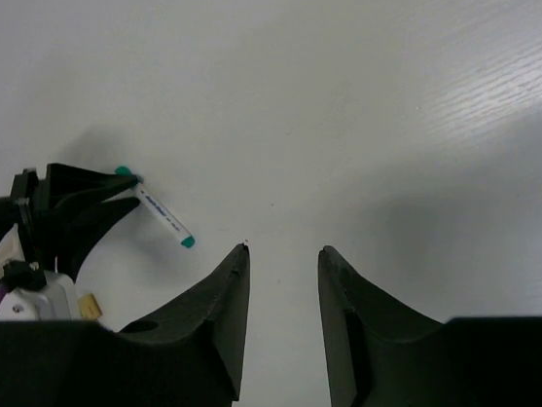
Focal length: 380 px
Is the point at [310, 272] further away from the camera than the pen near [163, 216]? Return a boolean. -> false
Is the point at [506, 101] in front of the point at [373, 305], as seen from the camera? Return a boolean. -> false
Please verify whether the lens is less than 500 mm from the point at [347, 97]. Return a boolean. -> true
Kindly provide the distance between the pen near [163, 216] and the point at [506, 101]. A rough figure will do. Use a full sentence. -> The distance separating the pen near [163, 216] and the point at [506, 101] is roughly 317 mm.
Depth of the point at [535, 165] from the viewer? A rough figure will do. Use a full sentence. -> The point at [535, 165] has a depth from the camera of 215 mm.
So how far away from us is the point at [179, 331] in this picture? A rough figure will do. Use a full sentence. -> By my estimate, the point at [179, 331] is 70 mm from the camera.
